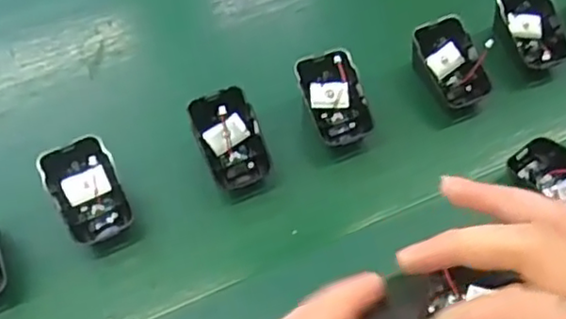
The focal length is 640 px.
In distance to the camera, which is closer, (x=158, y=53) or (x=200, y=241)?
(x=200, y=241)

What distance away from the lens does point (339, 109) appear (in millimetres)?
477

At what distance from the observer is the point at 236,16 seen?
0.54 metres

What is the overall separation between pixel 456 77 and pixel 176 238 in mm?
244

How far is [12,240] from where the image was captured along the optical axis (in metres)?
0.45

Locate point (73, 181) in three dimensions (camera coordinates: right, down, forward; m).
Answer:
(-0.143, 0.015, 0.449)

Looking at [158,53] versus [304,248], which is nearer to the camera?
[304,248]

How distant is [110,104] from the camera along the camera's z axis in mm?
513

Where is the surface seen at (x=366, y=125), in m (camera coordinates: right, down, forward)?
(0.062, -0.025, 0.469)

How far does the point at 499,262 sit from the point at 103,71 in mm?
386

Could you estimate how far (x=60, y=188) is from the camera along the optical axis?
44.1 cm

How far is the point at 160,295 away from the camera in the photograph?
42.6cm

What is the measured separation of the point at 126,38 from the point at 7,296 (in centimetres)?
22.5

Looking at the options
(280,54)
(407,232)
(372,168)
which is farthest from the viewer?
(280,54)

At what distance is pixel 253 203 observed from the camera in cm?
46.0

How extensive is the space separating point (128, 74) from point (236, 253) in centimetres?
18.2

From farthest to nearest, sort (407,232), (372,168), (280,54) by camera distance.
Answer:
(280,54) > (372,168) > (407,232)

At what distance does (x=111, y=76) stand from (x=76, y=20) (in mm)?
81

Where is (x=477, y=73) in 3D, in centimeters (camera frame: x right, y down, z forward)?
(14.8, -6.6, 48.3)

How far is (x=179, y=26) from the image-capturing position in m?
0.54

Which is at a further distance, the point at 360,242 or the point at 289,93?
the point at 289,93

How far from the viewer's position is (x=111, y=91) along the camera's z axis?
1.702ft

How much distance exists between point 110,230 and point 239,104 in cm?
12.5
